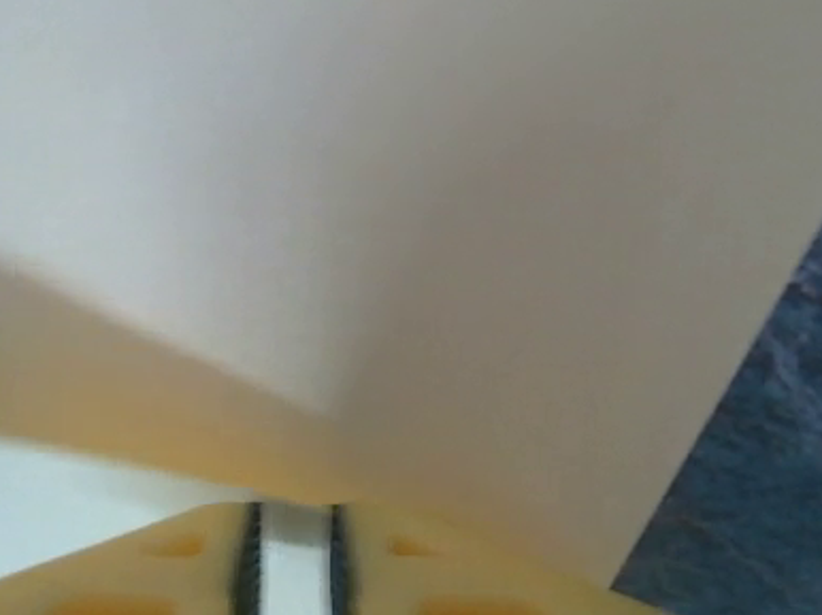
the paper at column 418, row 81 up/down offset (gripper frame) (meters; count down as positive):
-0.050
viewer distance to the paper at column 418, row 81 (meters):
0.079
fingertip-to-paper at column 418, row 81 lateral offset (meters; use signs: + is right):
+0.011
